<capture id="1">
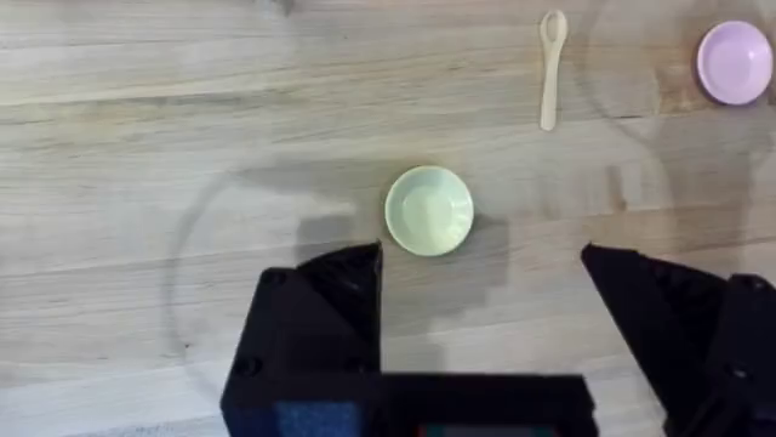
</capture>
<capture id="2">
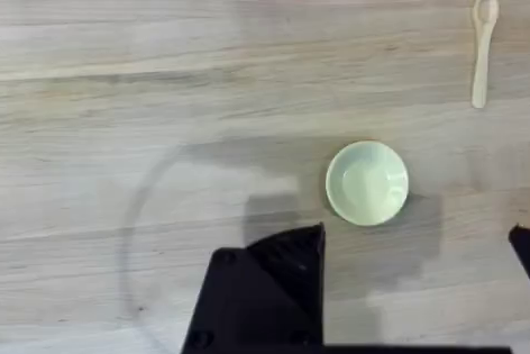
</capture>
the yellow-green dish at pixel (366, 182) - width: 8.1 cm
